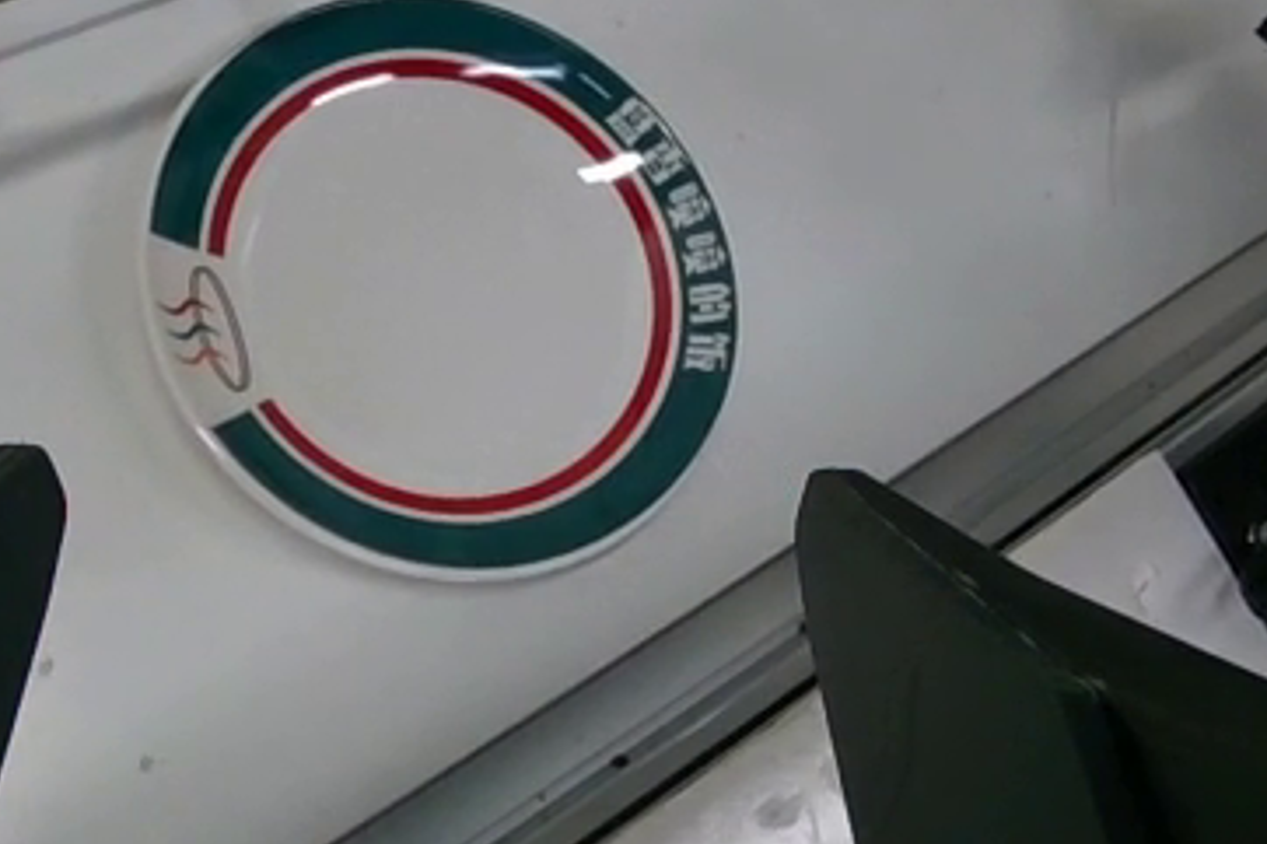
Prompt: If this photo were cut into a left photo and a right photo, which one, right or left, would the white plate at pixel (442,264) mostly be missing from?
Response: right

Prompt: In a per-half count of items, which half's total, left or right, does the white plate at pixel (442,264) add to?
Response: left

